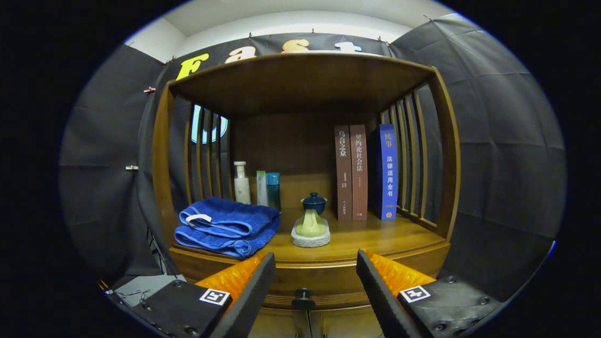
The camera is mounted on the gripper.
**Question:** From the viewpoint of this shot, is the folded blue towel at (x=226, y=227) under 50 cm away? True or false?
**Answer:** true

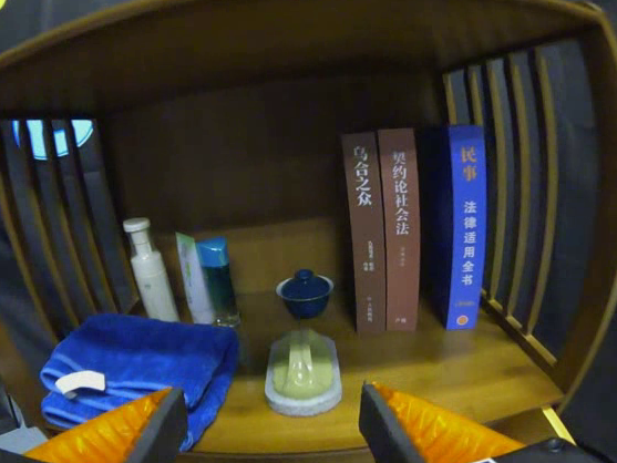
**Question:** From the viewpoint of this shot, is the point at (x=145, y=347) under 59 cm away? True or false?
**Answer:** true

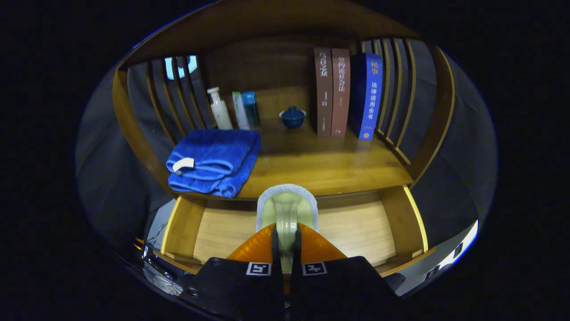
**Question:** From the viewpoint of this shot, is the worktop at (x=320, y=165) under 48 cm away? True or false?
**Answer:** true

